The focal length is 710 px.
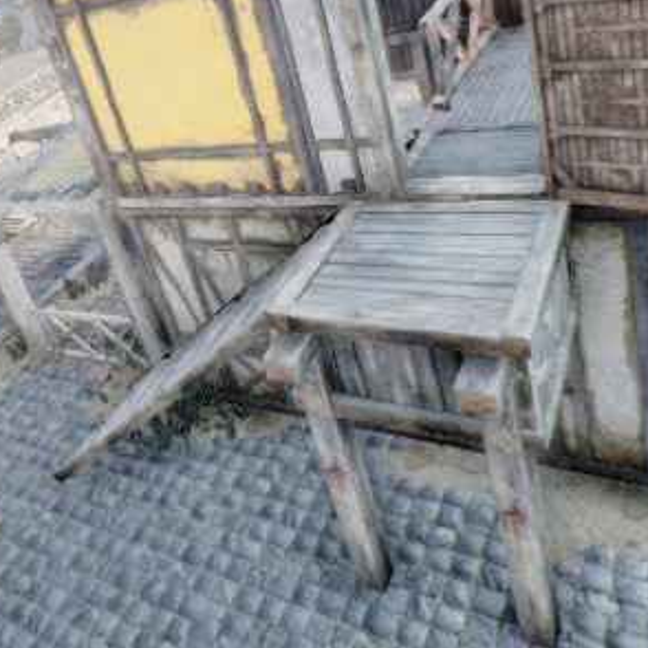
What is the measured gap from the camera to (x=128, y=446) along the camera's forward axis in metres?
9.32

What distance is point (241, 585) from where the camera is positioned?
7475 millimetres

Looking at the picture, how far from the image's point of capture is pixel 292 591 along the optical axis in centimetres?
734

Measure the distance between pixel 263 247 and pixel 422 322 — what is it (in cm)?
298

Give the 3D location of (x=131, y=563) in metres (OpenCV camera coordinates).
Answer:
(-2.12, 2.51, 7.88)

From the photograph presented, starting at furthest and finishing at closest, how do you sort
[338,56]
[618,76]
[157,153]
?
[157,153]
[338,56]
[618,76]

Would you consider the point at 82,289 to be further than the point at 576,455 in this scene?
Yes

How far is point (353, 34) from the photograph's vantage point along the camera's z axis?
5765mm

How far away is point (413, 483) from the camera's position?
8.12m

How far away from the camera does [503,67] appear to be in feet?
30.0

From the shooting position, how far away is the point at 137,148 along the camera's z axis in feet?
24.8

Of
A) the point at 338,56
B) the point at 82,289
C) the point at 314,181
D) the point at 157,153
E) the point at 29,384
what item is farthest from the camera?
the point at 82,289

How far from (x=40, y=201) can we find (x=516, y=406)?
6683mm

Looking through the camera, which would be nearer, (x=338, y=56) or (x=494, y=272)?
(x=494, y=272)

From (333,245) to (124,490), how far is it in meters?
4.45

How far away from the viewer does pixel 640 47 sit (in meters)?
4.92

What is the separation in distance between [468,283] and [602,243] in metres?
1.50

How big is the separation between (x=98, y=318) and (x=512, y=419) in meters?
6.81

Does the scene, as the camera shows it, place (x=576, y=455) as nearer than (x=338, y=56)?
No

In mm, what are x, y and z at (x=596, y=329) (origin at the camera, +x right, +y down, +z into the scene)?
(2258, -35, 6812)

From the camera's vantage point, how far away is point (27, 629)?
744 centimetres

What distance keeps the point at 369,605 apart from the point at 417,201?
365 cm

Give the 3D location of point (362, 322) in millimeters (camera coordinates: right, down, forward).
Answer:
(234, -43, 5249)
